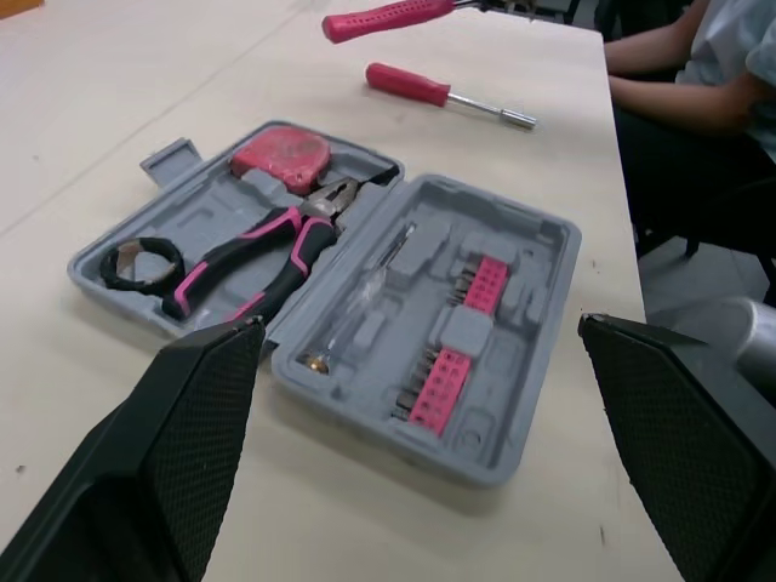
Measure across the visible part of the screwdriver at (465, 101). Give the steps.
Physical size: about 17.0 cm
Endpoints: (366, 72), (535, 123)
Apparent size = sqrt((535 - 366)^2 + (123 - 72)^2) = 177 px
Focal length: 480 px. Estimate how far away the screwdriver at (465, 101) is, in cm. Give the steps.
Distance = focal length * physical size / apparent size = 480 * 17.0 / 177 = 46.1 cm
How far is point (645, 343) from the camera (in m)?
0.079
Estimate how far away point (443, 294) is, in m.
0.271
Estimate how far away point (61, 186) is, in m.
0.323
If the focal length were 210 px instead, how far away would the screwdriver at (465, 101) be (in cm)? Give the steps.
Distance = focal length * physical size / apparent size = 210 * 17.0 / 177 = 20.2 cm
